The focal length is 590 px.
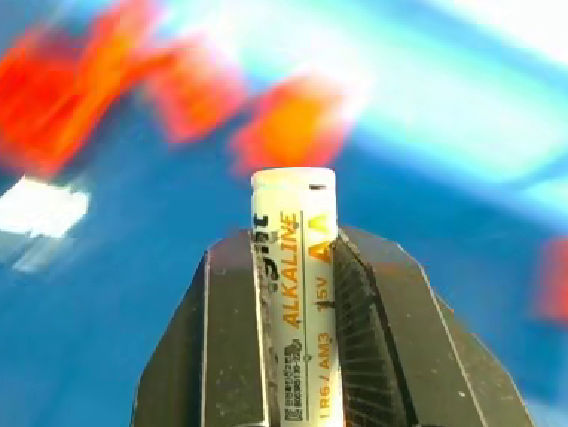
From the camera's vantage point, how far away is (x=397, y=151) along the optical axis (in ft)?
0.660

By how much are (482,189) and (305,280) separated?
5.14 inches

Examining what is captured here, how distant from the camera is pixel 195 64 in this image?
0.188m

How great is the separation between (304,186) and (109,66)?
111 millimetres

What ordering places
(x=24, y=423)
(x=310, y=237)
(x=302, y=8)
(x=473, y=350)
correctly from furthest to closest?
(x=302, y=8) > (x=24, y=423) > (x=310, y=237) > (x=473, y=350)

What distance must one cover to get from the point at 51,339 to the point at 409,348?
118mm

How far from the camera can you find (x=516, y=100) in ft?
0.626

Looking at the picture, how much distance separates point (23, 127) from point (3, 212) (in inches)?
1.04

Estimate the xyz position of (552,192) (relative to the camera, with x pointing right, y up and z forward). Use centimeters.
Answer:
(8.9, 0.7, 20.7)

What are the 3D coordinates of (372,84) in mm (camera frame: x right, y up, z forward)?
(28, 42, 197)

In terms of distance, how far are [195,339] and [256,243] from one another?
0.030 m

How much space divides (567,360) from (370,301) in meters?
0.151

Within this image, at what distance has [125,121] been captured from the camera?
7.02 inches

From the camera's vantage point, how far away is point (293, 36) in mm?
193

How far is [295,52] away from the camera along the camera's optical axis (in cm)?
19.6

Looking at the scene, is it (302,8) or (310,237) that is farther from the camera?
(302,8)

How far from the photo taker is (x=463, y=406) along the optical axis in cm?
6.2

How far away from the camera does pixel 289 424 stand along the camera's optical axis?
9.2 cm

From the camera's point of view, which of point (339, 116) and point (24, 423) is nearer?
point (24, 423)

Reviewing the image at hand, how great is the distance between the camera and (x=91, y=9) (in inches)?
7.14

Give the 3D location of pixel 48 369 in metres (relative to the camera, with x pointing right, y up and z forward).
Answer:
(-0.063, -0.042, 0.150)

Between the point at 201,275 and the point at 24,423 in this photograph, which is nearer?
the point at 201,275

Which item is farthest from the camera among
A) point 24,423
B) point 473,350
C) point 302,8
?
point 302,8
